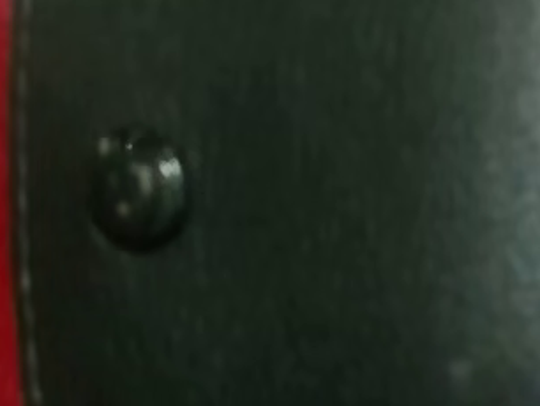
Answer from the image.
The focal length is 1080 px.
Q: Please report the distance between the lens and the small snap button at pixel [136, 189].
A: About 8.0 cm.
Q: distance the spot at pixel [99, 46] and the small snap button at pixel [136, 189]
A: About 1.1 cm.
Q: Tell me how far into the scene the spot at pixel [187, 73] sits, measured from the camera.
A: About 7.7 cm.
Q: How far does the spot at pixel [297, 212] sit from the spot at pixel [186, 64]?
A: About 1.3 cm.
